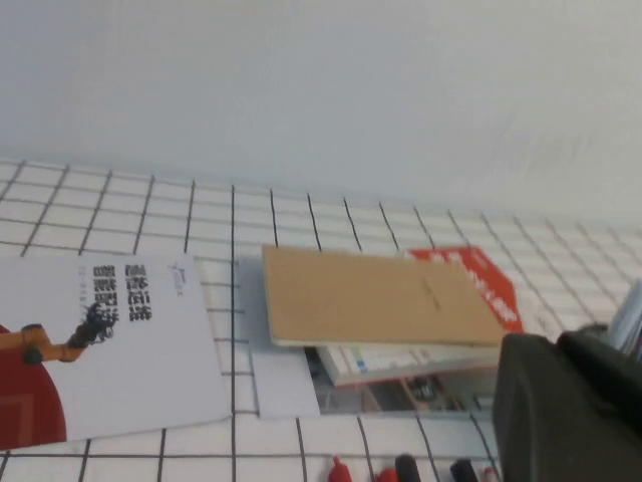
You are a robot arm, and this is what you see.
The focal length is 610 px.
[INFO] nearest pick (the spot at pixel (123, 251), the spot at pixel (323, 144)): The spot at pixel (123, 251).
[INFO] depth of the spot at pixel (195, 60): 26.4 inches.
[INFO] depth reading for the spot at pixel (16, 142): 27.8 inches.
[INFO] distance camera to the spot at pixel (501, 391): 4.6 inches.
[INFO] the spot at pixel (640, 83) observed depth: 29.6 inches.
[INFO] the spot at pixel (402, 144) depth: 30.1 inches.
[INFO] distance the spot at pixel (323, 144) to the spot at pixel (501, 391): 25.8 inches.
